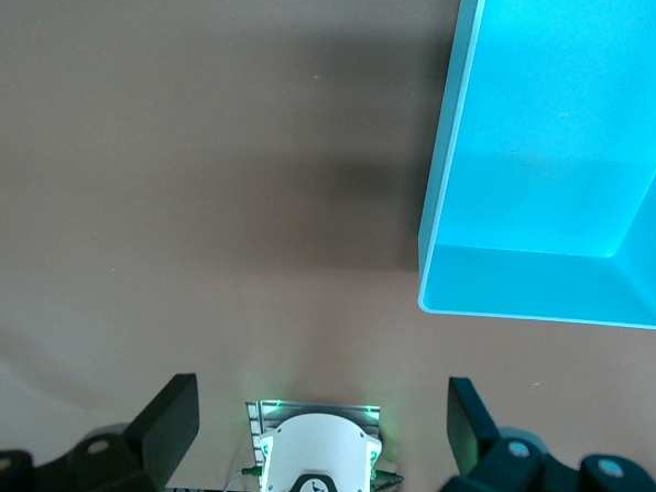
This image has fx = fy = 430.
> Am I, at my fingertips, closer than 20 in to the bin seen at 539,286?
Yep.
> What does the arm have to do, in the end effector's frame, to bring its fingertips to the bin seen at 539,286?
Right: 7.7 in, then down: 0.9 in, then forward: 9.9 in.
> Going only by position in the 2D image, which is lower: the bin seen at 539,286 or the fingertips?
The fingertips.
